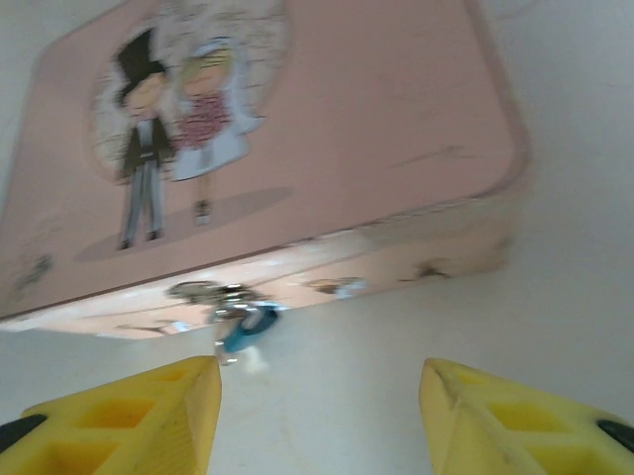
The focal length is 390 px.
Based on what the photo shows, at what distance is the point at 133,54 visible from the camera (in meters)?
0.20

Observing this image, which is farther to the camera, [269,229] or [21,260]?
[21,260]

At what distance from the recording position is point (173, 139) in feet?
0.54

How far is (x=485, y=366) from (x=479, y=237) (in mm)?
66

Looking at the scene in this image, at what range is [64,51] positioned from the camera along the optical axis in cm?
23.1

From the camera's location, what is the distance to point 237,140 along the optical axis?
0.15 metres

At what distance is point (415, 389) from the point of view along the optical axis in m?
0.17

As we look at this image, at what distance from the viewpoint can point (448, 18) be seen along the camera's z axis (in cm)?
12.7

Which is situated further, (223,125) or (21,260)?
(21,260)

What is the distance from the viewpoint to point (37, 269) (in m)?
0.17

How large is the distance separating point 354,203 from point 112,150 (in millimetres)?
127

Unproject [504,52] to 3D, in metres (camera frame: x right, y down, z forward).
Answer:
(0.104, -0.101, 0.211)

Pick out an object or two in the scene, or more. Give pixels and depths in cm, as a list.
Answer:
- pink box (327, 128): 13.3 cm
- padlock (243, 325): 19.4 cm

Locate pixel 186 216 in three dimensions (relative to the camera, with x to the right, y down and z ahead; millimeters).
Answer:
(-49, -8, 147)

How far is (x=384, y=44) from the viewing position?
13.4cm

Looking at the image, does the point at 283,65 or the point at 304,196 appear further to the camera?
the point at 283,65

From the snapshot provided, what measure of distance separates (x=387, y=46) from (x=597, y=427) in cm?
12.2

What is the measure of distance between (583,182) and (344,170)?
0.12m
